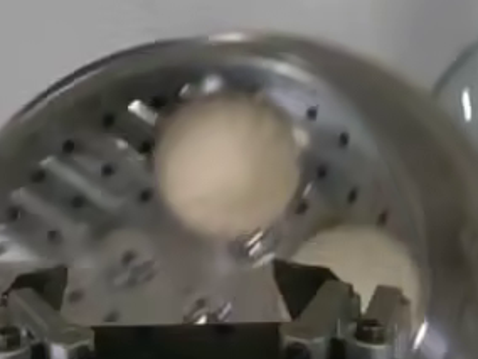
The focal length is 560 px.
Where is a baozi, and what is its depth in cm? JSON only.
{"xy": [224, 164], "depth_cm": 25.9}
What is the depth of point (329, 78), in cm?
29.4
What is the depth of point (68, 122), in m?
0.286
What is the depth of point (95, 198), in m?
0.299
